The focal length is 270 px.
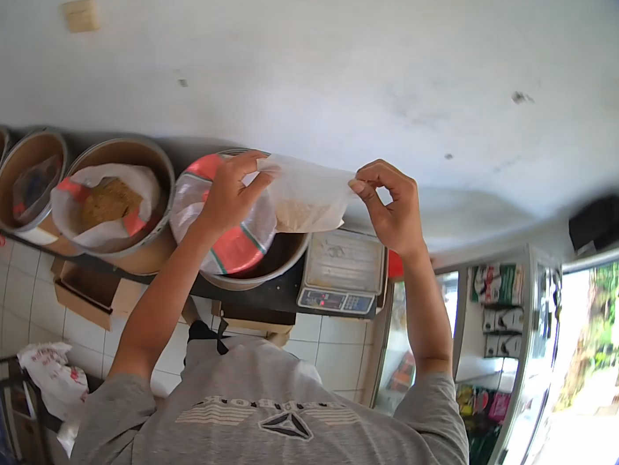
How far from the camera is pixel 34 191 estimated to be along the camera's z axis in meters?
0.670

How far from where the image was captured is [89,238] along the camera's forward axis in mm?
522

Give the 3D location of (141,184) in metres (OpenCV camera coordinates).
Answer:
(-0.425, -0.123, 0.589)

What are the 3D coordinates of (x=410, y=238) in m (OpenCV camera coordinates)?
(0.123, 0.007, 0.314)

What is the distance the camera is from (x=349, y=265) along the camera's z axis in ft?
3.515

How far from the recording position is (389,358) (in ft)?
4.583

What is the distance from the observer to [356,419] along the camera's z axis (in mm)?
260

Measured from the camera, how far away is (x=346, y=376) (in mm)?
1509

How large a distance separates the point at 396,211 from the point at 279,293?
0.866 meters

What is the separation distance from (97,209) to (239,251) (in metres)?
0.524

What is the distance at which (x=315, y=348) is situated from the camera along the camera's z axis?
1456 mm

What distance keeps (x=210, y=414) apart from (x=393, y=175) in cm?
32.7

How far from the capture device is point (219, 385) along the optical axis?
296 millimetres

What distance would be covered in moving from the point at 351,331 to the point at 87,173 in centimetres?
154.3

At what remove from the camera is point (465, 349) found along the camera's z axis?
902 millimetres

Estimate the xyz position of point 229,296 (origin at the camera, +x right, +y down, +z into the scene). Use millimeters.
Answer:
(-320, 261, 1043)
